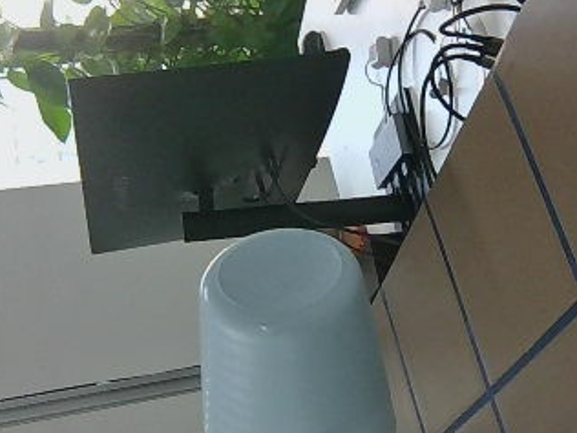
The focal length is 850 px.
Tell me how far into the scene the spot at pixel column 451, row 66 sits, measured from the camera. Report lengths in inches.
38.7 in from the camera.
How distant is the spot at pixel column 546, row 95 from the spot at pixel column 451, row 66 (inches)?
It's about 12.0 in.
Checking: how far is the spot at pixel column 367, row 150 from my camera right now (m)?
I'd estimate 1.393 m.
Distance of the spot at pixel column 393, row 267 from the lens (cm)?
It's roughly 111.6 cm from the lens.
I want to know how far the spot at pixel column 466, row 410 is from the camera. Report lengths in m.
It's roughly 0.939 m from the lens.
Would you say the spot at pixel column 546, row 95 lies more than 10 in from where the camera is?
yes
